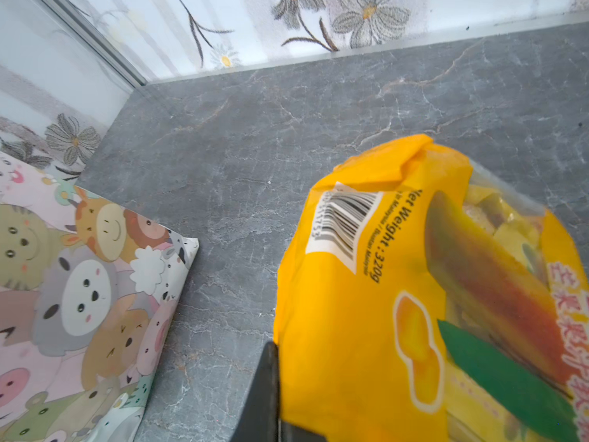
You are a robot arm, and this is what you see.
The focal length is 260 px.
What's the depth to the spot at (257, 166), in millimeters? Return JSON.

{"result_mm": 348}

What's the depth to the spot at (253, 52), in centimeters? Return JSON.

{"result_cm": 46.2}

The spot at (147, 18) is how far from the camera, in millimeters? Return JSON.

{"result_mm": 476}

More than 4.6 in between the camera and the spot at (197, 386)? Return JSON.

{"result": true}

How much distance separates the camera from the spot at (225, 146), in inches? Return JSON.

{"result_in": 15.4}

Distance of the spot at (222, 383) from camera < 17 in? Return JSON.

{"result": true}

